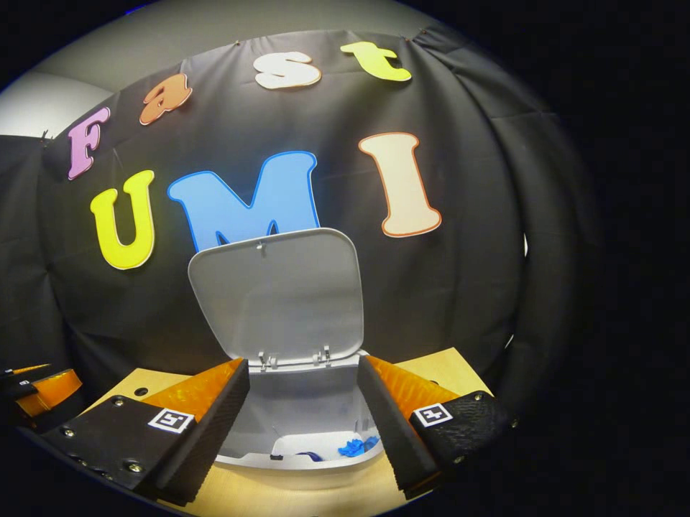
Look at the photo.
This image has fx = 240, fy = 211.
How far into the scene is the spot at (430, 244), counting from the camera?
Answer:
518 millimeters.
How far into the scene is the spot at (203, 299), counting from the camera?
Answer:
215 millimeters.
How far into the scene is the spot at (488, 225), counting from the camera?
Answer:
533 millimeters.
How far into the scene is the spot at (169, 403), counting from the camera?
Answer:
62 millimeters.
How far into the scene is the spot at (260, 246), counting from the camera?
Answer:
208 millimeters.
